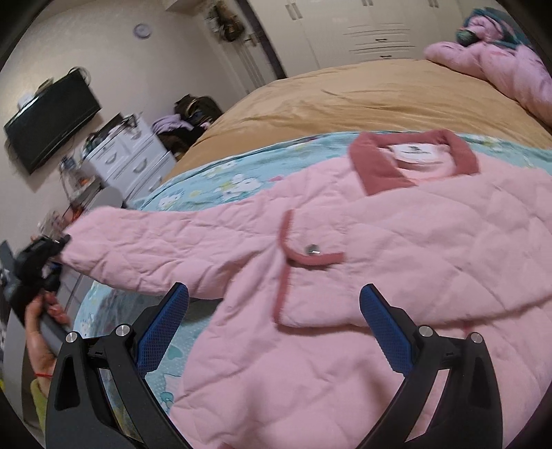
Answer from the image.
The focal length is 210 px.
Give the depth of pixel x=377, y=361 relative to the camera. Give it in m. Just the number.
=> 0.145
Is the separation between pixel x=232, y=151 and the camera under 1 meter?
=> yes
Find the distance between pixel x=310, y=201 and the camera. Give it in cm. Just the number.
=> 30.5
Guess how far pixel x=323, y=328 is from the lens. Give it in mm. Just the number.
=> 187
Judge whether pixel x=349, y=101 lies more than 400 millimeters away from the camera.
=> yes
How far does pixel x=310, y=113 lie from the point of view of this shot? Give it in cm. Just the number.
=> 59.8
